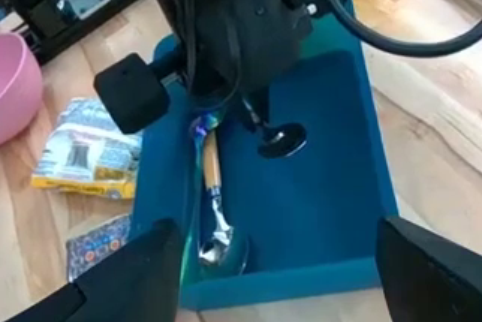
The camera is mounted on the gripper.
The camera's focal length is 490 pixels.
<question>Teleop check — nudging the hand 20 cm forward, would it still be short of the snack bag at (x=87, y=165)? Reply YES or NO.</question>
<answer>YES</answer>
<question>I need to line up with the snack bag at (x=87, y=165). How far sideways, in cm?</question>
<answer>The left/right gap between the gripper fingers and the snack bag at (x=87, y=165) measures 15.2 cm left.</answer>
